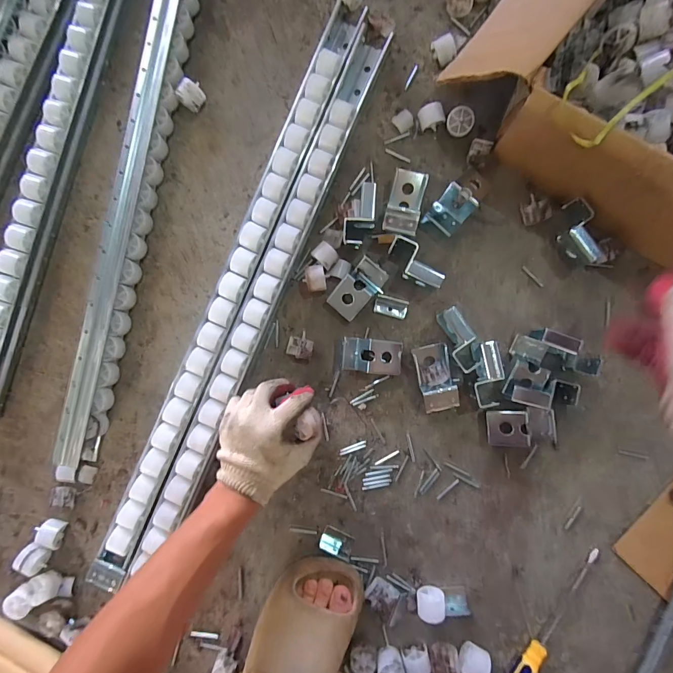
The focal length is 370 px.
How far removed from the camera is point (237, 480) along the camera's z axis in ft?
1.374

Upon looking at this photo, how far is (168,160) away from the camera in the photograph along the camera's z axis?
1.732ft

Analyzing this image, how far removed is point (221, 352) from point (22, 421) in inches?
13.06

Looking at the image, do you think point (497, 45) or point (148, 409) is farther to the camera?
point (148, 409)

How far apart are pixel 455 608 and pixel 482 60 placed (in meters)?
0.683

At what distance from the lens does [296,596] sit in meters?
0.462

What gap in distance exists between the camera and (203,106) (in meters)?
0.526

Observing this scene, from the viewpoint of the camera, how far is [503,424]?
47.8 centimetres

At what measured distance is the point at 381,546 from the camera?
0.500m

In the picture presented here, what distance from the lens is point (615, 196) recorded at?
0.432 m

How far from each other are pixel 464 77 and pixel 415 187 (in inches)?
5.24

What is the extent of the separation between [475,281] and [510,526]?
0.333 m

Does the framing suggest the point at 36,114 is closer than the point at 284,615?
No

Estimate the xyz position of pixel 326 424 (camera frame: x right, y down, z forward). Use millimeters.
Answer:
(-14, 122, 511)

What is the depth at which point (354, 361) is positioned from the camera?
1.673ft

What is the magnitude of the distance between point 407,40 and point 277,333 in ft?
1.488

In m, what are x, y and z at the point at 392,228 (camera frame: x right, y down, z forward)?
(0.074, -0.143, 0.488)

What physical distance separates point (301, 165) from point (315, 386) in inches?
11.71

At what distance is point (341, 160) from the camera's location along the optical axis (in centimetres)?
51.9

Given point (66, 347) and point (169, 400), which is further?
point (66, 347)

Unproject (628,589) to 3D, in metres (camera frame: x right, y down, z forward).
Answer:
(0.381, 0.330, 0.482)
